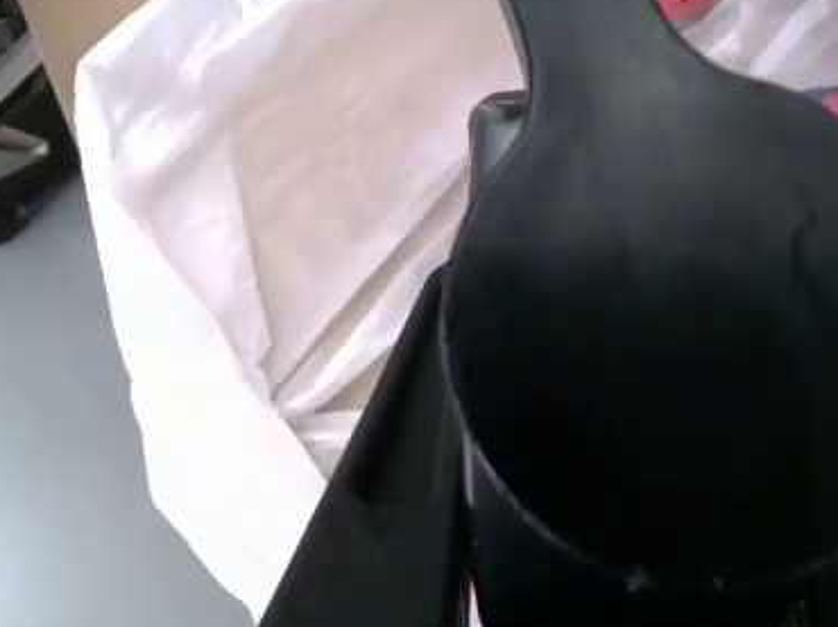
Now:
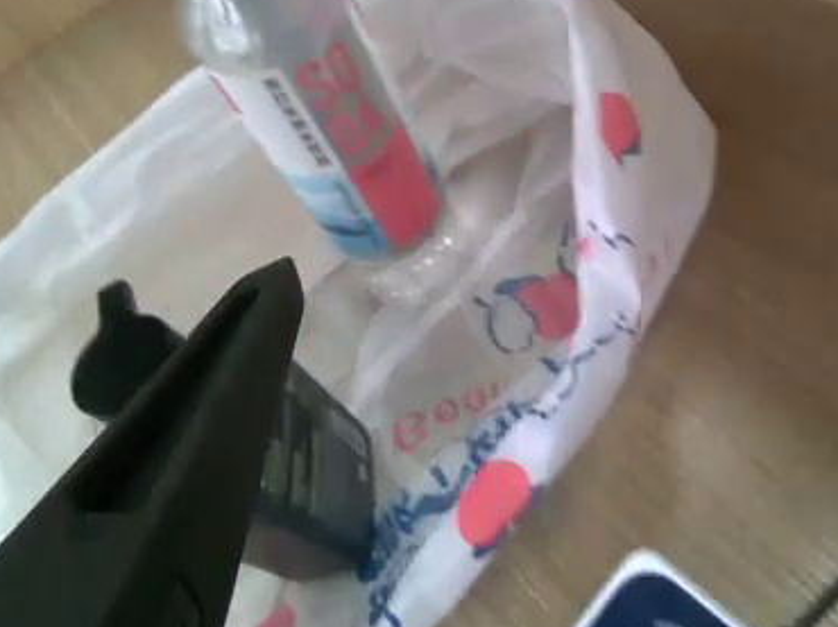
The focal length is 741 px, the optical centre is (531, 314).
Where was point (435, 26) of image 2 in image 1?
out of view
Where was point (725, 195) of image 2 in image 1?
out of view
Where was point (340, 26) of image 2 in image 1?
out of view
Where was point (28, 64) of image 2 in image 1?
out of view
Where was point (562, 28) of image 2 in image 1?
out of view
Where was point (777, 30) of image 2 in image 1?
out of view
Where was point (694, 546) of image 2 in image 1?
out of view
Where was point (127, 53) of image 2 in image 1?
out of view
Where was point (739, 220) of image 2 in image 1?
out of view
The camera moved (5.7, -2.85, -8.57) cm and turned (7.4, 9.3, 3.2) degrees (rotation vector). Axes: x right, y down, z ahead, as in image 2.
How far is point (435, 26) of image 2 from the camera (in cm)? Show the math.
Match in image 1: out of view, so can't triangulate
Estimated depth ≈ 29.9 cm
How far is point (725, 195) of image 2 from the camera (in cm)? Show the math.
Match in image 1: out of view, so can't triangulate
Estimated depth ≈ 36.0 cm
